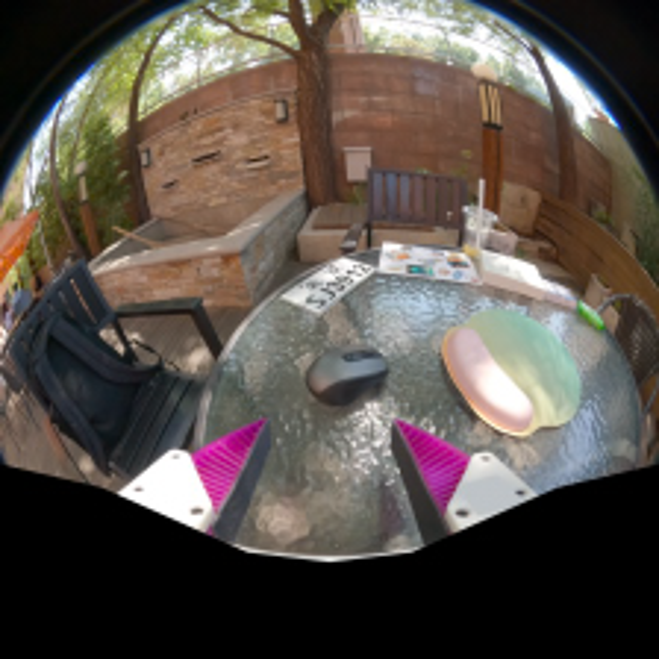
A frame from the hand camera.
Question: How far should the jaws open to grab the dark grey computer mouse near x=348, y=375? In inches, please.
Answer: approximately 3.2 in

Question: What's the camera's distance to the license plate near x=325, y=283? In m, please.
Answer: approximately 0.448 m

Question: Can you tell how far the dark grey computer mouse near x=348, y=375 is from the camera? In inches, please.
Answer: approximately 10.0 in

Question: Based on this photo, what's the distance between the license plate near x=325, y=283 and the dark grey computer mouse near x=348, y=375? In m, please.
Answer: approximately 0.232 m

